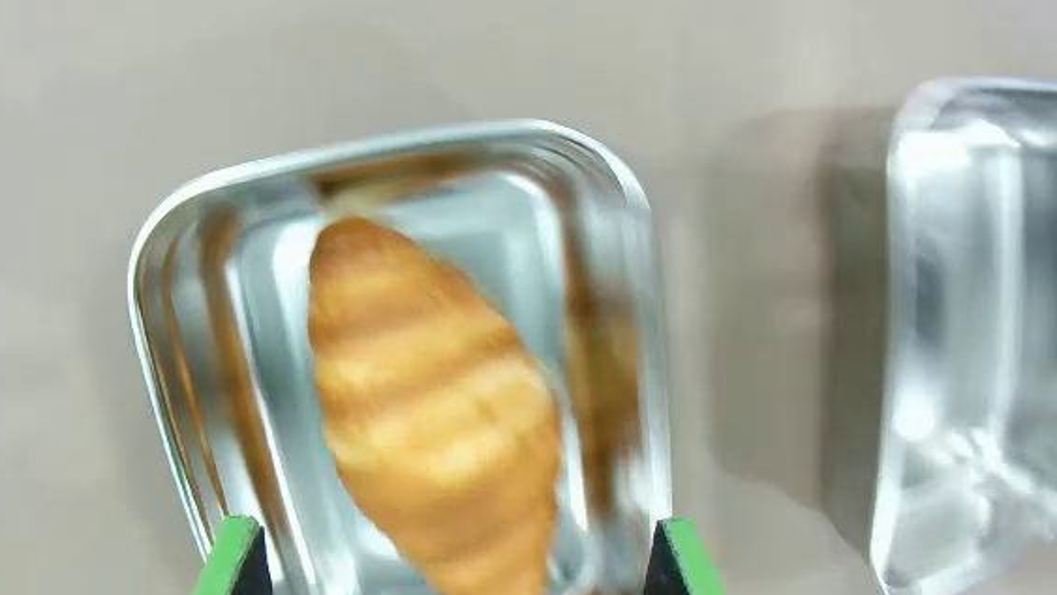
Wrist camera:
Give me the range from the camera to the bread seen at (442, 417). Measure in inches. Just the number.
7.0
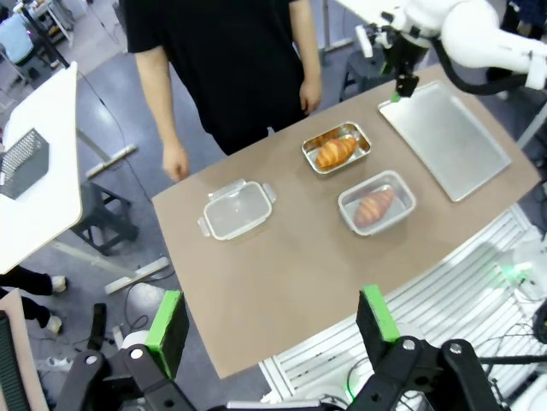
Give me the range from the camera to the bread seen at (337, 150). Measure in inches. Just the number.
34.3
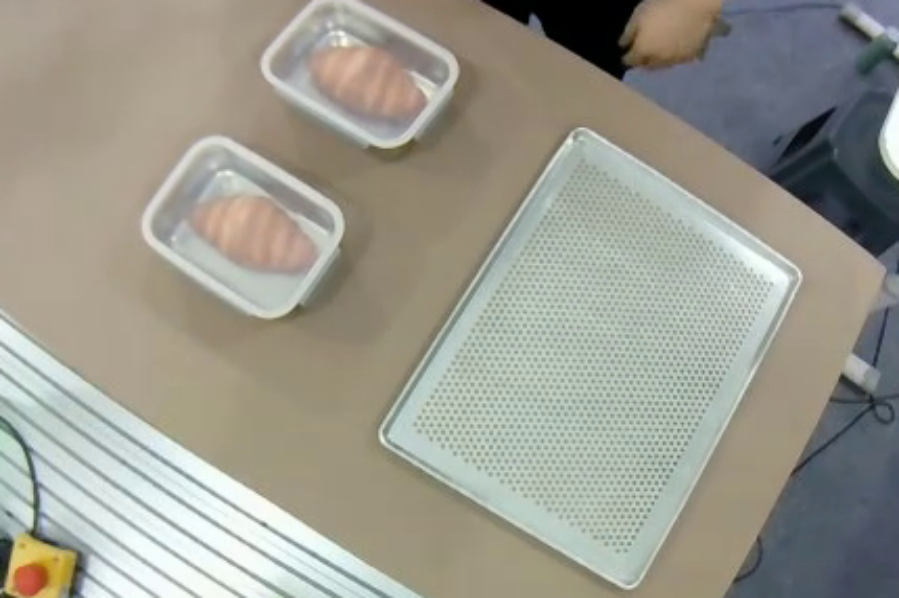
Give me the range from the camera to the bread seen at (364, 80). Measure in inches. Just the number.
30.1
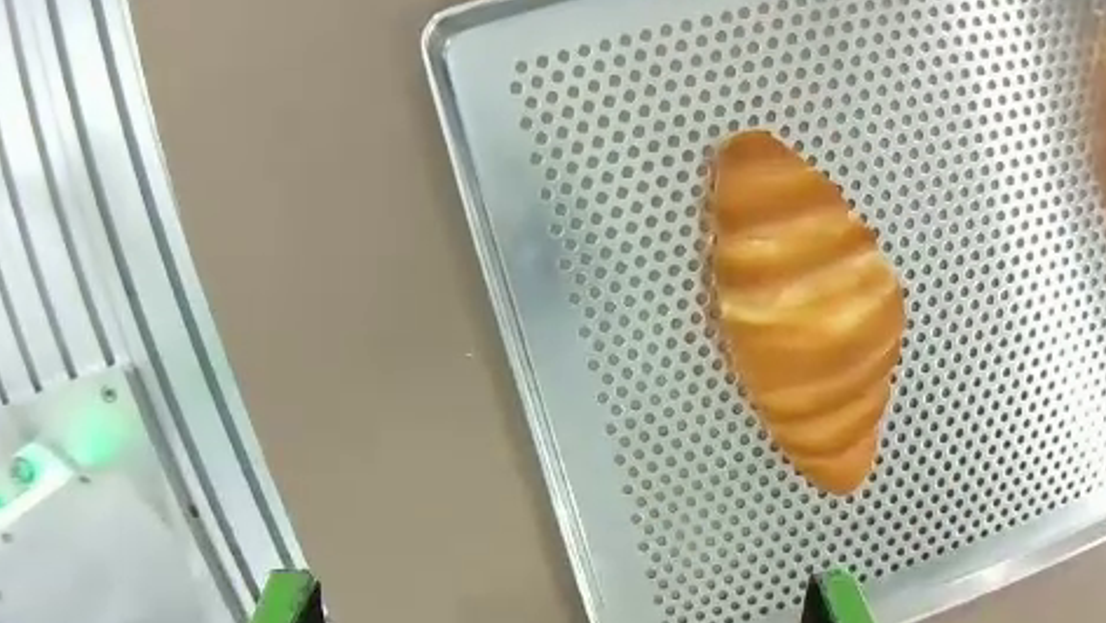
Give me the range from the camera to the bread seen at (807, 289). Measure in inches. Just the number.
11.3
